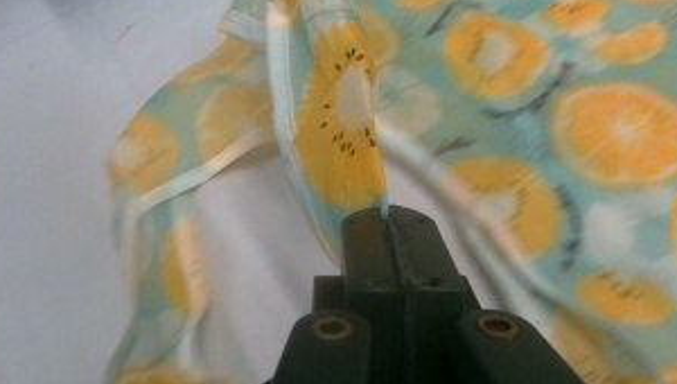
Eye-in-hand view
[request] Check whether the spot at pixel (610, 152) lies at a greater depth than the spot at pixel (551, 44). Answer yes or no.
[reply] No
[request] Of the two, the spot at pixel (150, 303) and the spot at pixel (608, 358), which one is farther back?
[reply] The spot at pixel (150, 303)
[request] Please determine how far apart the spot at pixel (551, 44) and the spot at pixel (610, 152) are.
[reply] 5.8 centimetres
